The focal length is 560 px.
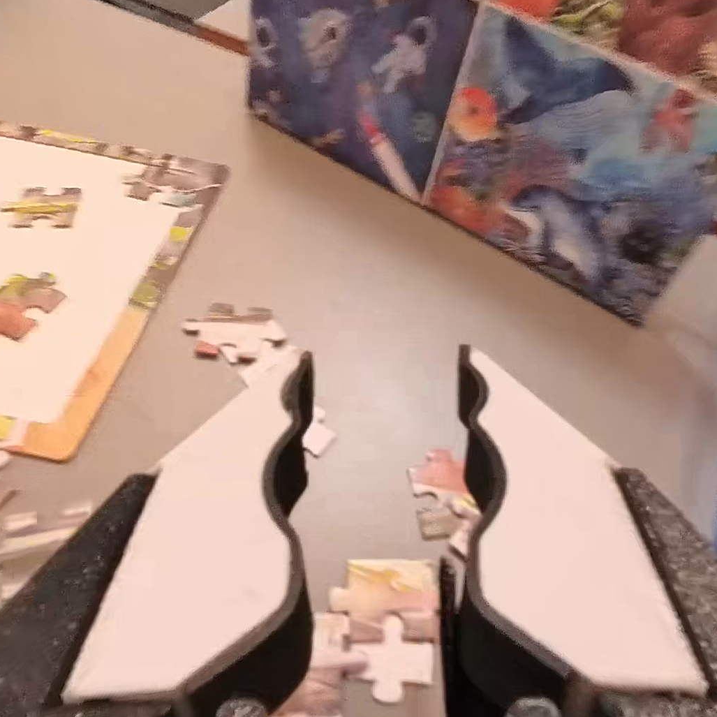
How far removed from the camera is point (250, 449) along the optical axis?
3.87 inches

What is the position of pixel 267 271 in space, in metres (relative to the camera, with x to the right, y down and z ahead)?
(-0.049, -0.046, 0.323)

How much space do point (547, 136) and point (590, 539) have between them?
272 millimetres

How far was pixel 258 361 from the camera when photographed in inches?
11.19

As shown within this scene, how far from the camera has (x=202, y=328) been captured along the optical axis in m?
0.294

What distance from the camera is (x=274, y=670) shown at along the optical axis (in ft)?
0.225

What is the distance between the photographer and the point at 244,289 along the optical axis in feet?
1.029

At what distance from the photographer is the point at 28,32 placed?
0.462 meters

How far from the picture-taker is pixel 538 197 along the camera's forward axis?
1.037 ft

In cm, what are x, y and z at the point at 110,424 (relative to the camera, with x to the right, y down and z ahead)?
(-10.9, 3.1, 25.8)

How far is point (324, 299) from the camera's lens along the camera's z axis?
0.313 meters

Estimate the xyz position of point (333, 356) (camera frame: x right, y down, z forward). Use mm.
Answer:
(-11, 1, 288)

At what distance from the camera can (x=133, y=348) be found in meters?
0.286
